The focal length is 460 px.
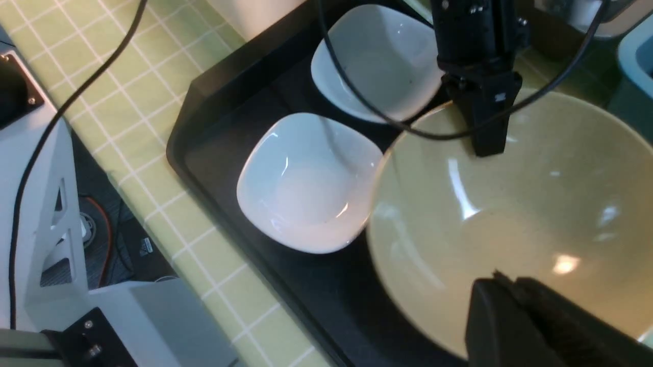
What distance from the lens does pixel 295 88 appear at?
0.492m

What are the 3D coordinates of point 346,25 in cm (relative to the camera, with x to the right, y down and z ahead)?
(1.2, -17.8, 49.5)

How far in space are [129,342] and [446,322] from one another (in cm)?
49.5

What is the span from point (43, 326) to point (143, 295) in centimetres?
18.3

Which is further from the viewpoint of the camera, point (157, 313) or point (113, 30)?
point (157, 313)

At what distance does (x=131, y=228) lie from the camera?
45.63 inches

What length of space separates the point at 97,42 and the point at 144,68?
0.069 meters

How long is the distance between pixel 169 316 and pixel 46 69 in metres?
0.381

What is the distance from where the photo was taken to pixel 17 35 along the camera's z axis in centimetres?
53.5

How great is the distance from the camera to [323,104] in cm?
48.4

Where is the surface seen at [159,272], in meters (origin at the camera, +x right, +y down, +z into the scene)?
(-0.421, 0.192, 1.110)

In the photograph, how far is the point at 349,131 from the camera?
17.80 inches

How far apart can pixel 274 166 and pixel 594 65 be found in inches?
13.87

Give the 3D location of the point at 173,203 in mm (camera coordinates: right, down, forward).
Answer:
(-159, 11, 455)

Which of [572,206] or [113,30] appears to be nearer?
[572,206]

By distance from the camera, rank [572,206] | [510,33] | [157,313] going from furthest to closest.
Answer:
1. [157,313]
2. [572,206]
3. [510,33]

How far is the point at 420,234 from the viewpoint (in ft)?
1.316

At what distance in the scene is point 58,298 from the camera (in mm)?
573

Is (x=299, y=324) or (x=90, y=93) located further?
(x=90, y=93)

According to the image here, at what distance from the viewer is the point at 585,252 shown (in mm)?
393

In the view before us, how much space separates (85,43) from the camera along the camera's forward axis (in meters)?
0.528

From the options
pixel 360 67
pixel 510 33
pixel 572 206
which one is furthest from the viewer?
pixel 360 67

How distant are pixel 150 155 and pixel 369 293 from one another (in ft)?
0.857
